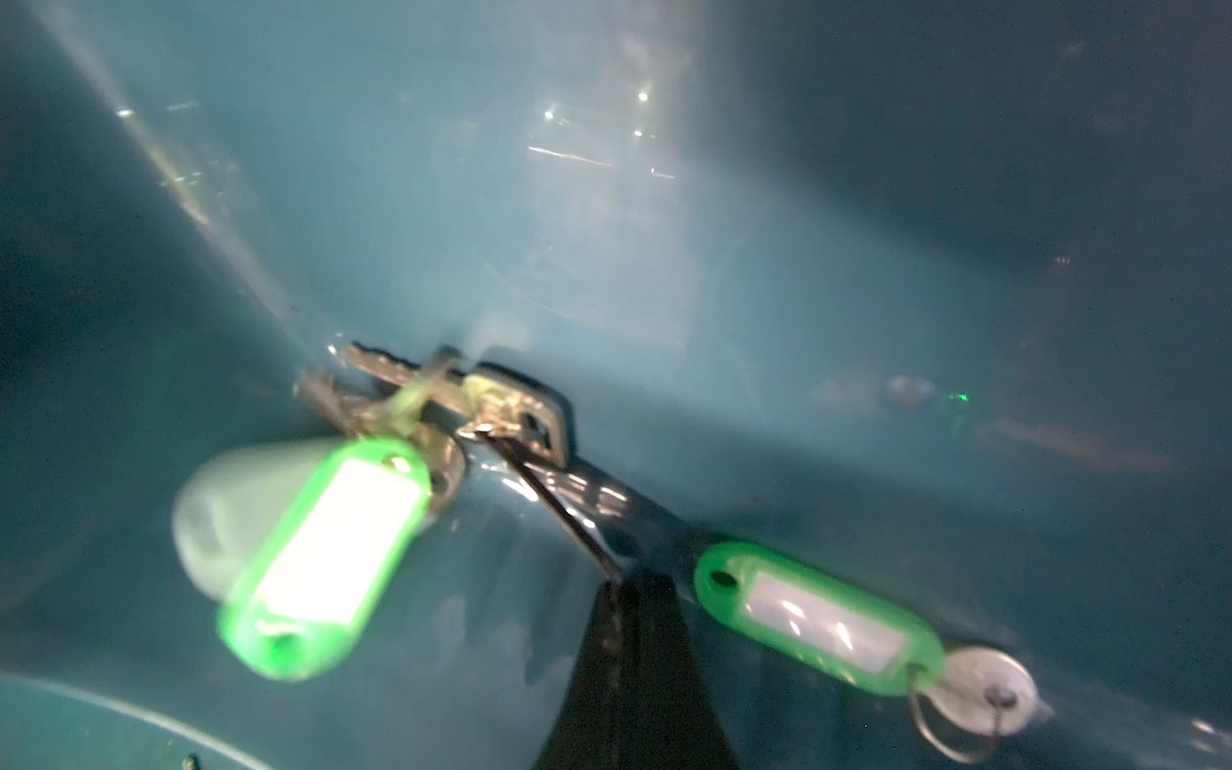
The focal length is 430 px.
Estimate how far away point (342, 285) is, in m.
0.083
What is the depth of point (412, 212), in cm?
6.8
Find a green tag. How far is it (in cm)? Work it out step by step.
Pixel: (828, 624)
Endpoints: (801, 662), (837, 581)
Apparent size = sqrt((837 - 801)^2 + (662 - 581)^2) = 89 px
True size ≈ 2.0 cm
Distance = focal length * true size / apparent size = 430 * 2.0 / 89 = 9.7 cm
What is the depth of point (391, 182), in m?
0.065
